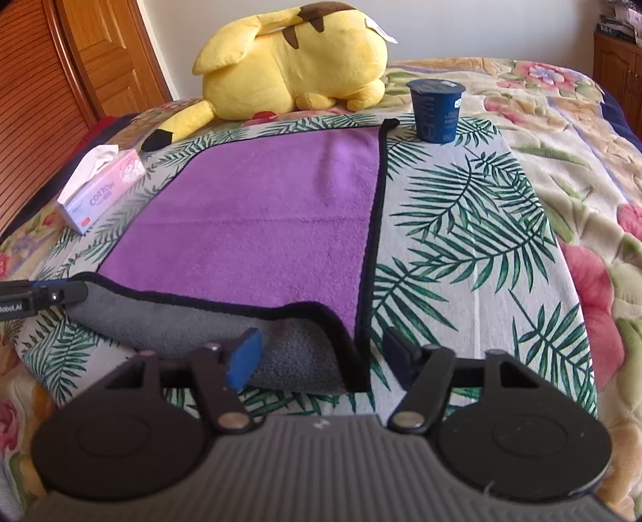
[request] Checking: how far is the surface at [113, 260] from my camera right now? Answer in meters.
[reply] Around 0.259 m.
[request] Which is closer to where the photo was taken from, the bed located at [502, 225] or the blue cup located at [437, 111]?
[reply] Looks like the bed.
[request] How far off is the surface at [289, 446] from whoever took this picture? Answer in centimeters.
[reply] Somewhere near 4.8 cm.
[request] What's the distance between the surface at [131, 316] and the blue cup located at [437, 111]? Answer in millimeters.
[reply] Somewhere around 348 mm.
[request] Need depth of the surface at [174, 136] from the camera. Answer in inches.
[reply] Estimated at 19.2 in.
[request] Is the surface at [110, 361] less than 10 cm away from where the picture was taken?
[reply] no
